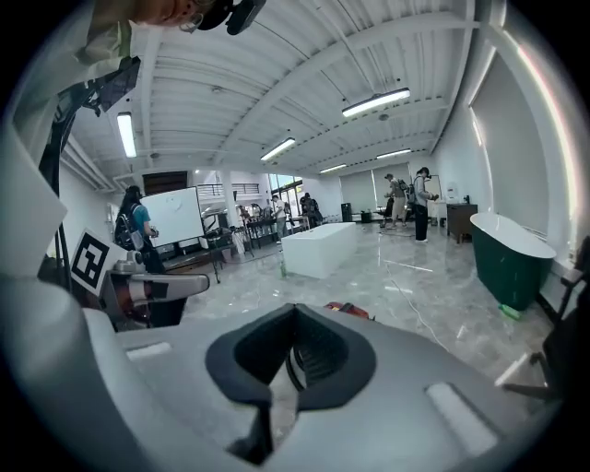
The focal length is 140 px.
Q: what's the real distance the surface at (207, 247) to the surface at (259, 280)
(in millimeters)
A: Around 2480 millimeters.
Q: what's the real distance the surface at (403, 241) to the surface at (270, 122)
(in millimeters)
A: Around 3916 millimeters.
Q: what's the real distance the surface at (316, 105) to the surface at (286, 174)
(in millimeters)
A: Around 3008 millimeters.
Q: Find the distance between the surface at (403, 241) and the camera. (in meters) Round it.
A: Depth: 2.70 meters.
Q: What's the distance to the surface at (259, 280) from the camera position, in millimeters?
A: Around 2084 millimeters.
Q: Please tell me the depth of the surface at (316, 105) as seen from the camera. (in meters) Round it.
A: 2.08 meters.
